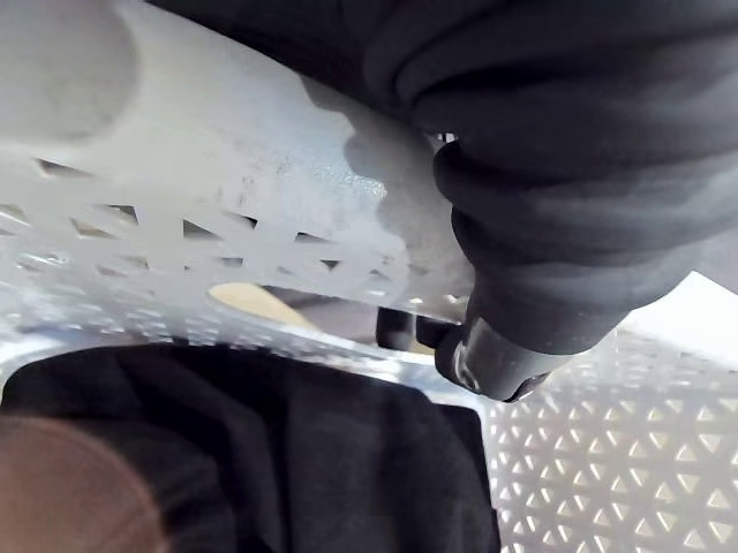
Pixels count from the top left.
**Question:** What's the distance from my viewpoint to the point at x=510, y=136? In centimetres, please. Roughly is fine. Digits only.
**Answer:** 5

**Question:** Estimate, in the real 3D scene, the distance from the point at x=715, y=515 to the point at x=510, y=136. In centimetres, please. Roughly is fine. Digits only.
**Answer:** 19

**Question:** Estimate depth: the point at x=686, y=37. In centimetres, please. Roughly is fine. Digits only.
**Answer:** 3

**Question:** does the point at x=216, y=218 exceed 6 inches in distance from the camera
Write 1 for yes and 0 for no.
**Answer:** 0

